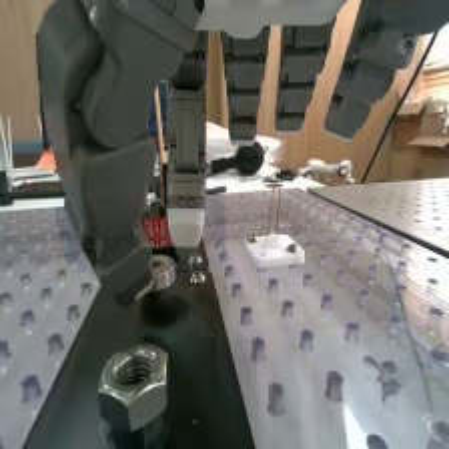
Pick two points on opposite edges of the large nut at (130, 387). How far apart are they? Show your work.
Physical span ≈ 1.8 cm
Endpoints: (99, 387), (167, 387)
Apparent span = 167 − 99 = 68 px
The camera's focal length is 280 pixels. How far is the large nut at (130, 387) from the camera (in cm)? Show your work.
Depth = focal length × physical span / apparent span = 280 × 1.8 / 68 = 7.4 cm
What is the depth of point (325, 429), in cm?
9.2
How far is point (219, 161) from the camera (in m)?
1.046
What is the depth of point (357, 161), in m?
2.880
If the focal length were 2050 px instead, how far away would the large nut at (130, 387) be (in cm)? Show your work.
Depth = focal length × physical span / apparent span = 2050 × 1.8 / 68 = 54.3 cm
